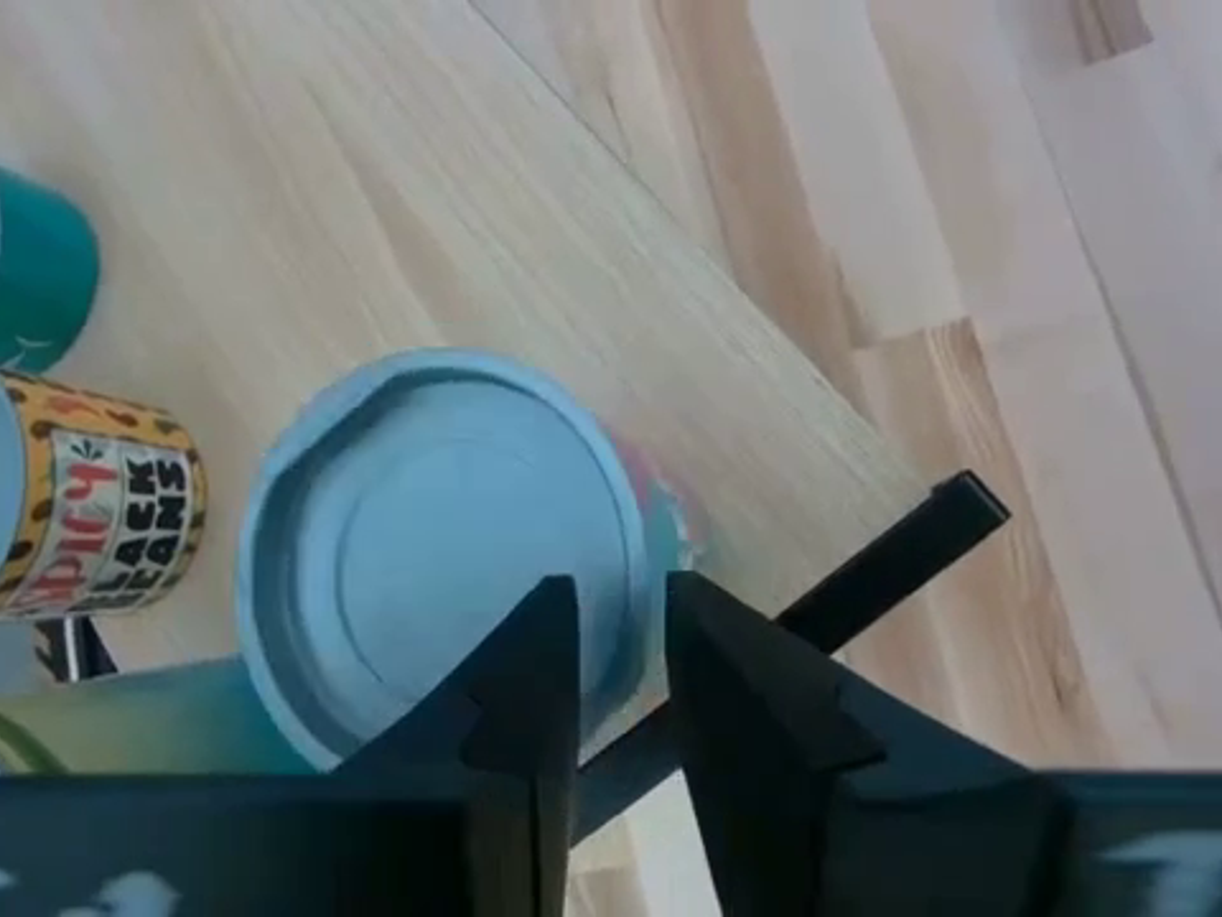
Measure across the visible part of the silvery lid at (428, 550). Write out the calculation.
Physical size ≈ 6.6 cm
Opposite edges: (238, 580), (641, 517)
Size in the image = sqrt((641 - 238)^2 + (580 - 517)^2) = 408 px
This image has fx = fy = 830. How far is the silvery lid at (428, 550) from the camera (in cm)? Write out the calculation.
Depth = focal length * physical size / size in the image = 830 * 6.6 / 408 = 13.4 cm
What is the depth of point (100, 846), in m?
0.04
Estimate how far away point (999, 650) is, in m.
0.29
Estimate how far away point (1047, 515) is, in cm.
29.4
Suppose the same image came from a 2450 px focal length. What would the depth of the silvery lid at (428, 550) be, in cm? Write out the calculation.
Depth = focal length * physical size / size in the image = 2450 * 6.6 / 408 = 39.6 cm
